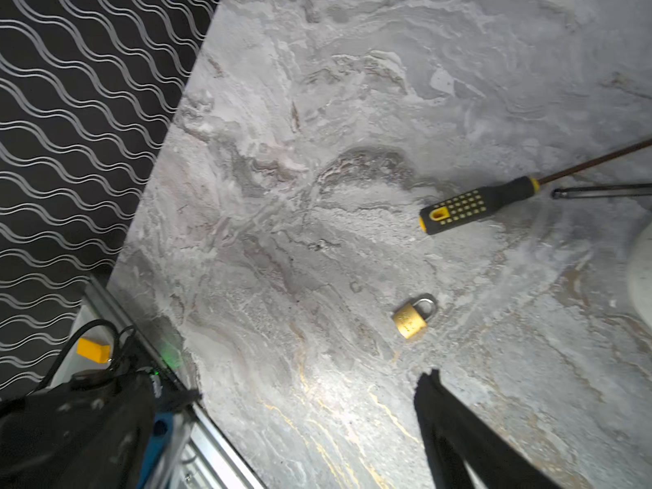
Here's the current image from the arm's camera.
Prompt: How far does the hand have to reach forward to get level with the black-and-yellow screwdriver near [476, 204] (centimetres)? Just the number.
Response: 16.8

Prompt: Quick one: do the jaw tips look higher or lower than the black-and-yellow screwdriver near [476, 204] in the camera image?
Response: lower

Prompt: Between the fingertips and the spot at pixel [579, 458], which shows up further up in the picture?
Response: the fingertips

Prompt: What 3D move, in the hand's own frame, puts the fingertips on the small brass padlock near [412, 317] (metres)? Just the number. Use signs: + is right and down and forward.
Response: (0.128, 0.101, 0.145)

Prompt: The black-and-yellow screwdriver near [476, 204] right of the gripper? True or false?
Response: true

